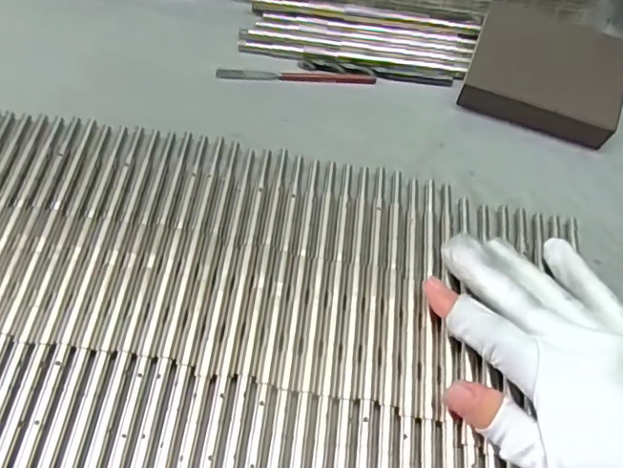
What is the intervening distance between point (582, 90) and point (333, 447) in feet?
0.885

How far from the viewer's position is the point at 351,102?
1.279 ft

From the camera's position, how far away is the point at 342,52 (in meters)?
0.414

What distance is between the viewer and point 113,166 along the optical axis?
0.349 metres

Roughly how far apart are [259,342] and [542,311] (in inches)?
5.51

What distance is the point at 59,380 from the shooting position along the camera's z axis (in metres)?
0.281

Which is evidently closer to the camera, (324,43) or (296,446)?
(296,446)

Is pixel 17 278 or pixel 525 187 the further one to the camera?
pixel 525 187

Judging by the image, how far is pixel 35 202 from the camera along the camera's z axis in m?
0.330

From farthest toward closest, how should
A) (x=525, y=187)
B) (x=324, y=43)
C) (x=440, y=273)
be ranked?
1. (x=324, y=43)
2. (x=525, y=187)
3. (x=440, y=273)

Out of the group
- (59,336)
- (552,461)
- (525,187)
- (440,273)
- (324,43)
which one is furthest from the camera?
(324,43)

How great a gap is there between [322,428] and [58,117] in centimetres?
24.3

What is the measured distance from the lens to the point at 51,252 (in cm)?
31.5

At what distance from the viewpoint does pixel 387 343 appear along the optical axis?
30.2 cm

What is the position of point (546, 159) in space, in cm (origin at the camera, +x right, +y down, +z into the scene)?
(15.0, -4.8, 38.1)

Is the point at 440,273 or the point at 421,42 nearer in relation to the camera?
the point at 440,273

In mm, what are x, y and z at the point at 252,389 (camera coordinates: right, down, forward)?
(-28, 74, 285)

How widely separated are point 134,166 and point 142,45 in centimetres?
10.6

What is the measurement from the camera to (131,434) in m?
0.270

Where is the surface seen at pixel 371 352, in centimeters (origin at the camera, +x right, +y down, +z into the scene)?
(3.0, 6.0, 29.9)

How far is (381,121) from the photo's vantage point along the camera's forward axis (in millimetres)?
383

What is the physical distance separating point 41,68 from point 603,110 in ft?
1.177

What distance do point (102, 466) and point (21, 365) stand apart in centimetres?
6.5
